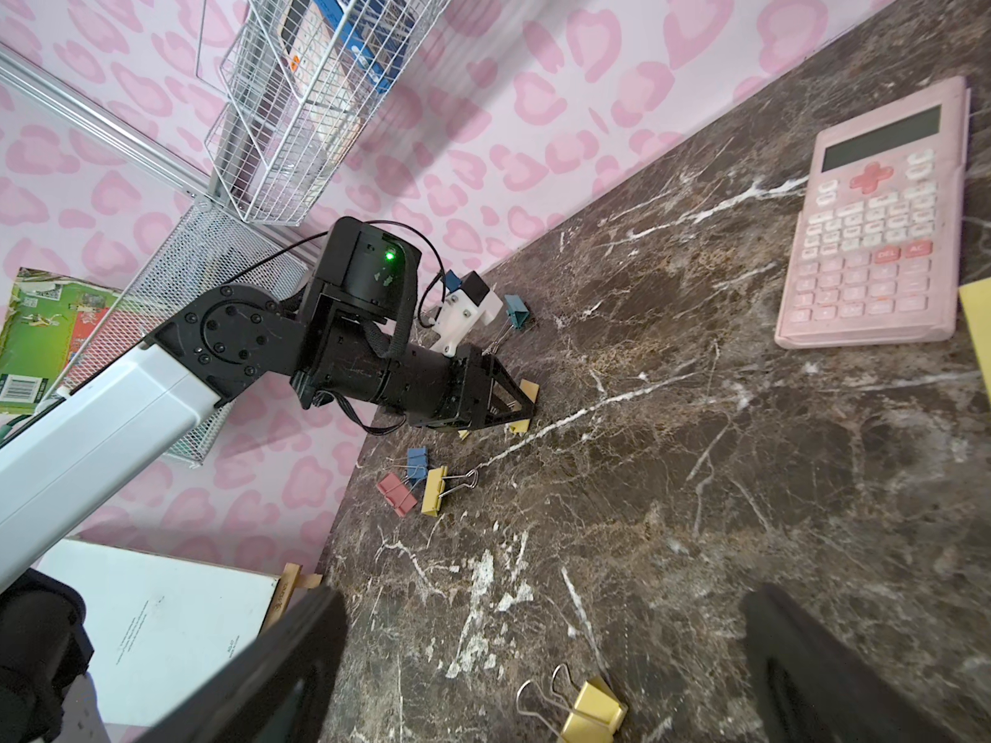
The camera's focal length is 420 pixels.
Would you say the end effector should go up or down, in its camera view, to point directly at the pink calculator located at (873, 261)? Up from the camera's view.
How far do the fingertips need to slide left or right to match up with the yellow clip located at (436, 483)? 12 cm to the left.
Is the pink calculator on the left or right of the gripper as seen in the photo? Should be right.
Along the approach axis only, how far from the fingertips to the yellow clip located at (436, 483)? 32 cm in the pointing direction.
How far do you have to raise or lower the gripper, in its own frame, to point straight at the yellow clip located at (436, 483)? The gripper should go 24 cm down.
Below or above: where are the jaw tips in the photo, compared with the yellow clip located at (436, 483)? The jaw tips appear below the yellow clip located at (436, 483) in the photo.
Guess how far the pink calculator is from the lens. Looks like 24 cm.
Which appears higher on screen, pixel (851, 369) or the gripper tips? Pixel (851, 369) is higher in the photo.
